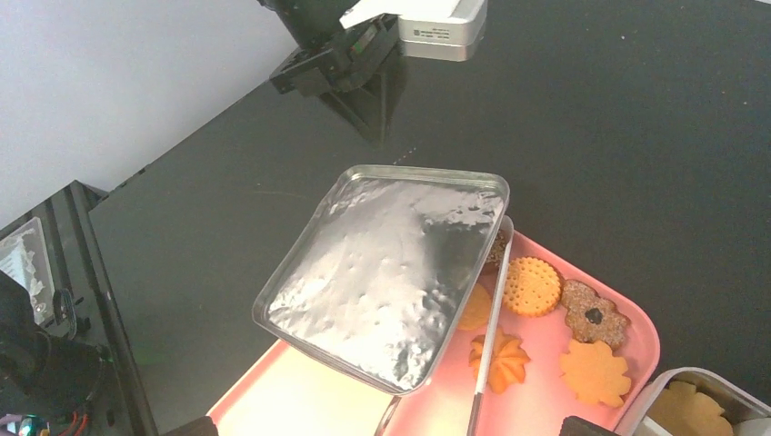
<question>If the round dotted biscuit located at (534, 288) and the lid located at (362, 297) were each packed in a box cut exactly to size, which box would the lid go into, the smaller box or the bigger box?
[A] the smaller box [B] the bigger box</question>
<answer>B</answer>
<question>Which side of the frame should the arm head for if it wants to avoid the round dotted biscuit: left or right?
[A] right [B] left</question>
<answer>B</answer>
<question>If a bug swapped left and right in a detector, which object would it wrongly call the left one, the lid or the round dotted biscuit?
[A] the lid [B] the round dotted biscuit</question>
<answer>B</answer>
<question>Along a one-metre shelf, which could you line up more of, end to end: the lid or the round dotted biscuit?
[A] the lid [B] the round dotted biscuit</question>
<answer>B</answer>
